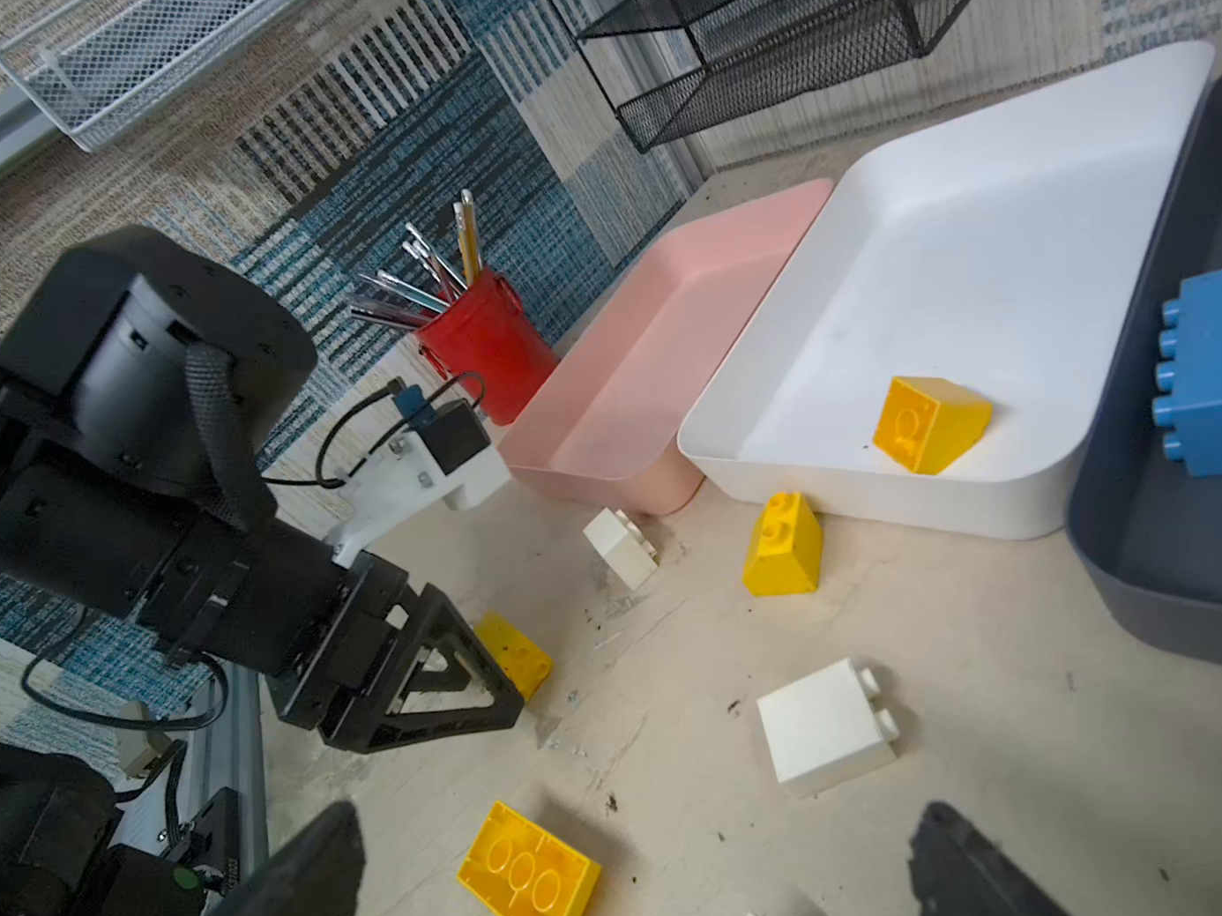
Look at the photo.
Estimate the white lego located at column 829, row 733's real width, not how big it looks in the image.
Answer: 1.5 inches
Checking: how far is the pink tray located at column 588, row 446 from my camera right now?
Answer: 18.1 inches
In three-dimensional space, how far apart are the pink tray located at column 588, row 446 and the yellow lego located at column 523, row 872?
Answer: 11.2 inches
